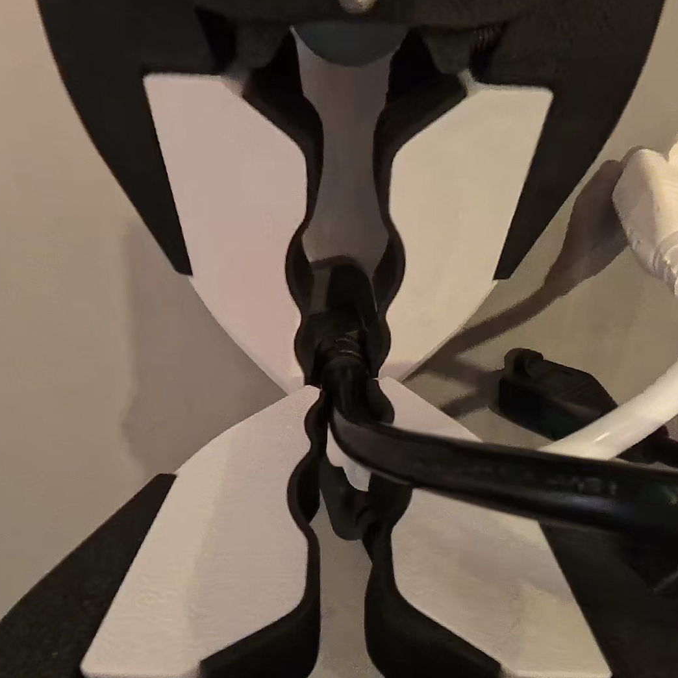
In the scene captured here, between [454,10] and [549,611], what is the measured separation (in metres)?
0.085

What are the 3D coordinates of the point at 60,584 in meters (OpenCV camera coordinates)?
(-0.039, 0.035, 0.070)

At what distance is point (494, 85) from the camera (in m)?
0.096

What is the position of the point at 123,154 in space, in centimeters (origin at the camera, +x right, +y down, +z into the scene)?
(-3.8, -3.1, 10.3)

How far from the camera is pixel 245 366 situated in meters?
0.222

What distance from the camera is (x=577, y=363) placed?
23.2 centimetres

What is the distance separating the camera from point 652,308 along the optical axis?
0.228 metres

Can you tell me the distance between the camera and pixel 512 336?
22.7cm

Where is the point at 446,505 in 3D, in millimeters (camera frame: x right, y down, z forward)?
(19, 29, 85)

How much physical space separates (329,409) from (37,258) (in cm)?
14.3

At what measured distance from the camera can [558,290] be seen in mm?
223

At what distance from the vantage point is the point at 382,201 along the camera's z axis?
0.111 metres

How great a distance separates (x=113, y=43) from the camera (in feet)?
0.301

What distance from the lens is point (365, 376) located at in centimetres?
13.6
